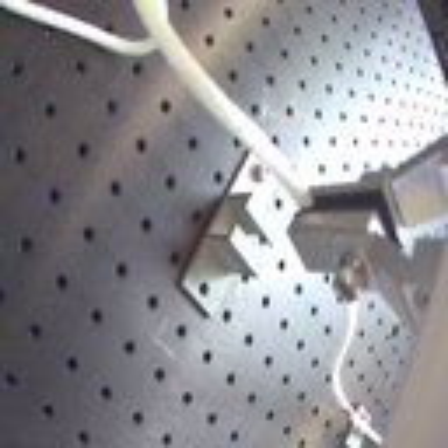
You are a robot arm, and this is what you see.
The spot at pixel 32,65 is 0.0 centimetres above the work surface.
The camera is 19.5 centimetres above the work surface.
